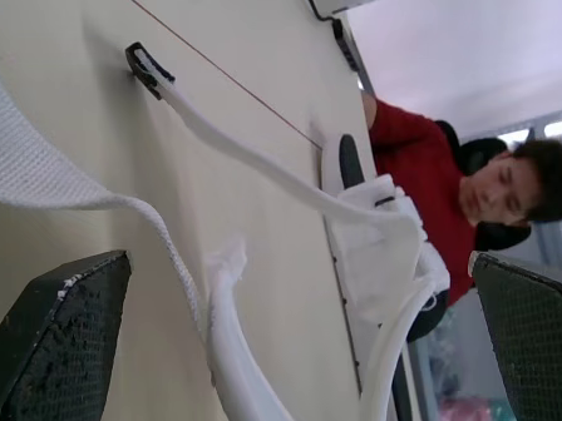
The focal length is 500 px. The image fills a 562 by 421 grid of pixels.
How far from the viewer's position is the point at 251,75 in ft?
0.899

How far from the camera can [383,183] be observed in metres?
0.380

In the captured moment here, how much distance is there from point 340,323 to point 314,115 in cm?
17.1

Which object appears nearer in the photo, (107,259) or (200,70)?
(107,259)

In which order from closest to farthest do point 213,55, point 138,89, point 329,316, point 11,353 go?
point 11,353 → point 138,89 → point 213,55 → point 329,316

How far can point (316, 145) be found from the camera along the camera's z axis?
0.405 meters

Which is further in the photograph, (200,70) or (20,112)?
(200,70)

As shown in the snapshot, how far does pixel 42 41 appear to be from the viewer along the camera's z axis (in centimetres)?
11.9

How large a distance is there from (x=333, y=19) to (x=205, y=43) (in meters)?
0.443

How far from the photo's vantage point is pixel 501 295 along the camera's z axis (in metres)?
0.092

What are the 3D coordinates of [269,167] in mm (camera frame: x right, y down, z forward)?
(-5, -16, 182)

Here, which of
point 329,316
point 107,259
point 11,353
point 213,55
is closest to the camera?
point 11,353

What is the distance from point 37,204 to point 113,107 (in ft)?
0.189

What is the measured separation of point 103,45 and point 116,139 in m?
0.029

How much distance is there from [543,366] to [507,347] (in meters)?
0.013

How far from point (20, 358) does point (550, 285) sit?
0.249 ft

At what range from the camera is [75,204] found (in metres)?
0.101

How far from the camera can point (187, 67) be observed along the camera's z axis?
0.651ft

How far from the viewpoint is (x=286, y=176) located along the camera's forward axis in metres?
0.184

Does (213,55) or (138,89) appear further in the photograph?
(213,55)

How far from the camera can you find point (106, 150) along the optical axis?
0.449ft

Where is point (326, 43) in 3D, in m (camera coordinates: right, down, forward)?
(0.051, -0.189, 0.569)

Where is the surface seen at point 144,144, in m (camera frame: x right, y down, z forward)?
(-0.043, -0.021, 0.156)
